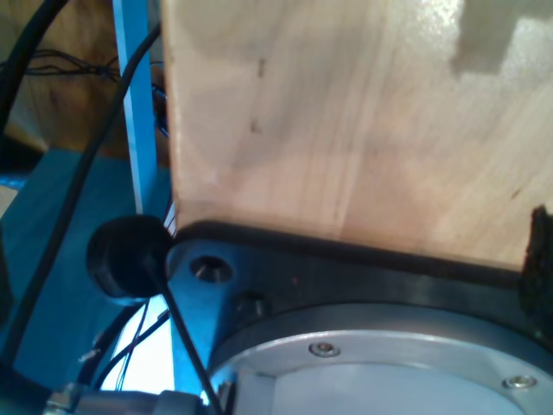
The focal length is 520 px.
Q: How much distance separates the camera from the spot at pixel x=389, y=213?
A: Looks like 126 millimeters.
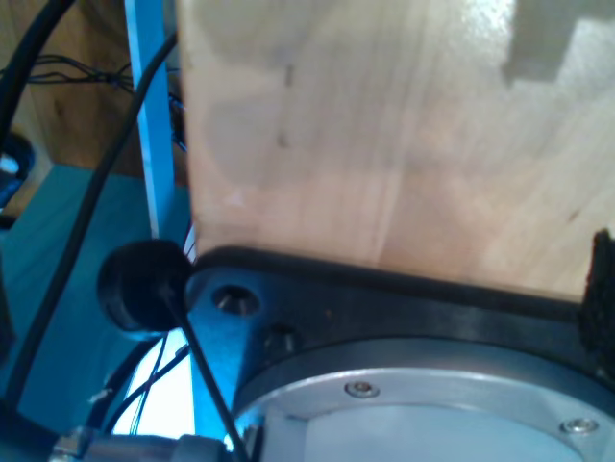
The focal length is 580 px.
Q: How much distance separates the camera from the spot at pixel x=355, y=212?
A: Looks like 123 millimeters.
